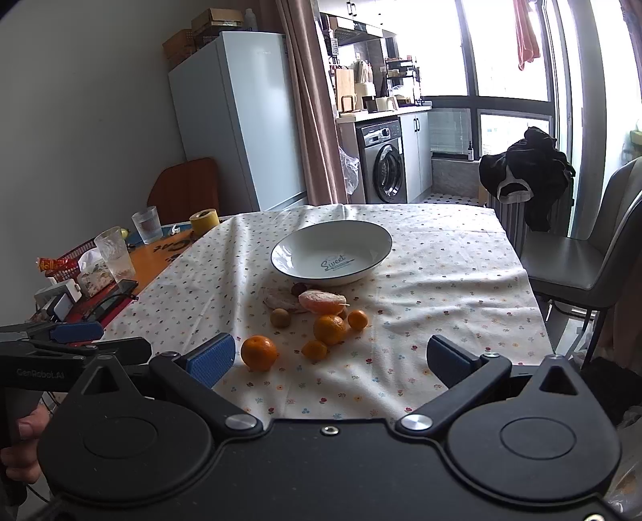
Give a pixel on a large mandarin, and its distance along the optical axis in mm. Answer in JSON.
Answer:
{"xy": [259, 353], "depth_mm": 325}

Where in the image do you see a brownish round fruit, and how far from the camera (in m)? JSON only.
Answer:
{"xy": [280, 318], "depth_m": 0.393}

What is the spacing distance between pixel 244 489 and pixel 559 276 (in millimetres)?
1159

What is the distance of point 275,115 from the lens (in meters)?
1.26

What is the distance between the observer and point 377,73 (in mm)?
2590

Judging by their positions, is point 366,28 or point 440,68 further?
point 440,68

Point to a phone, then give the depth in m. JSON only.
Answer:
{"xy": [110, 302], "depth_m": 0.515}

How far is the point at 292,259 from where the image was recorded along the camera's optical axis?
53.1cm

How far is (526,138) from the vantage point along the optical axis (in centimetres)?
105.4

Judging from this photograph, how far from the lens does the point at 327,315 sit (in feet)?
1.17

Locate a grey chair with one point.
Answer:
(593, 249)

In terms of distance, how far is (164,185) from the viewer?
1339 millimetres

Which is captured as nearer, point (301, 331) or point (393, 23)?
point (301, 331)

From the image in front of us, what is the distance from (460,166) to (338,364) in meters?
2.83

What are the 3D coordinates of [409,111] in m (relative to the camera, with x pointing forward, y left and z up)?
(2.237, -0.679, 1.298)

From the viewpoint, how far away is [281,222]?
74.6 centimetres

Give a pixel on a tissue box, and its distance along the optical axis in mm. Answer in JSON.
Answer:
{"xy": [94, 276], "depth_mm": 571}

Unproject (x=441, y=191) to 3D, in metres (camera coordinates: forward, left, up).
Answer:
(2.886, -1.158, 0.754)

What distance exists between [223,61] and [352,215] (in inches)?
36.46

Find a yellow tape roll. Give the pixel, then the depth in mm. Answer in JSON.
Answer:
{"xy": [203, 221], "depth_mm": 761}

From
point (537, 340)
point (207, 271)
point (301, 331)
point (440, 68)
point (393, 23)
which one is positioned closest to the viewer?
point (537, 340)

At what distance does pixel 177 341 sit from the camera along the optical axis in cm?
39.8

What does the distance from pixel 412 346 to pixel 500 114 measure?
9.370ft
